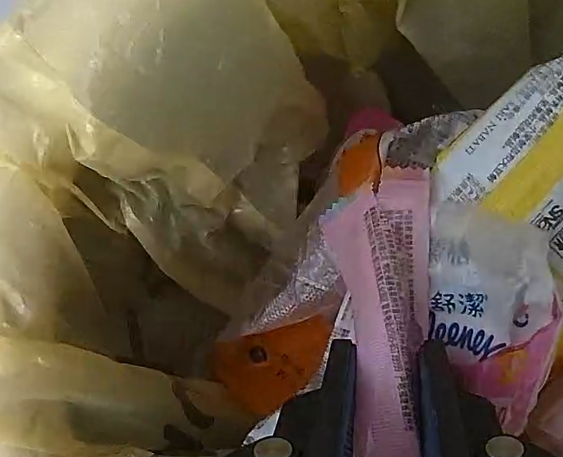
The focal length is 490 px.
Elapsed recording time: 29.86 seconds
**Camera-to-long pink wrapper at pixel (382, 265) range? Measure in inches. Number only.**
4

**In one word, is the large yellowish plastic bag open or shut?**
Open

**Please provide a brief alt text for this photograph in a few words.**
Gripper holding pink wrapper above discarded packaging

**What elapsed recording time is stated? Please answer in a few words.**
29.86 seconds

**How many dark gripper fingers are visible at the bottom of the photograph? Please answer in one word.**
Two

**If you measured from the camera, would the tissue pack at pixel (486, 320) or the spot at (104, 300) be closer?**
tissue pack at pixel (486, 320)

